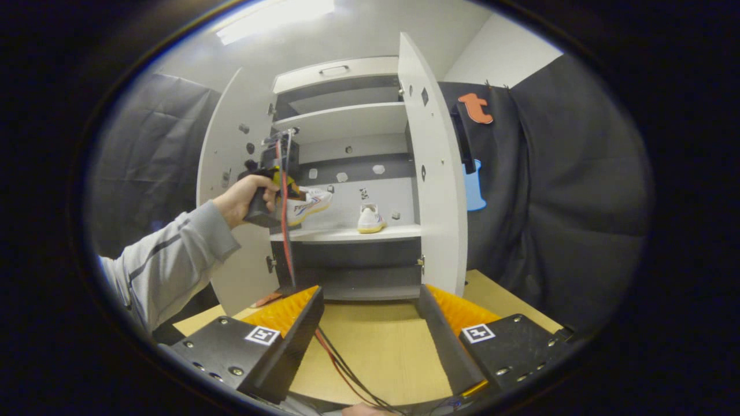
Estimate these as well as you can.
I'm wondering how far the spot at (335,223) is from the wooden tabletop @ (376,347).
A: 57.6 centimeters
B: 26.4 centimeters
A

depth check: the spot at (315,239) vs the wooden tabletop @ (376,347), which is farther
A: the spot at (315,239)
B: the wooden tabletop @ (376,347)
A

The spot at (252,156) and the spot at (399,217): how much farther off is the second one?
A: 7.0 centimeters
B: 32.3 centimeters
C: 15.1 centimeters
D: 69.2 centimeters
B

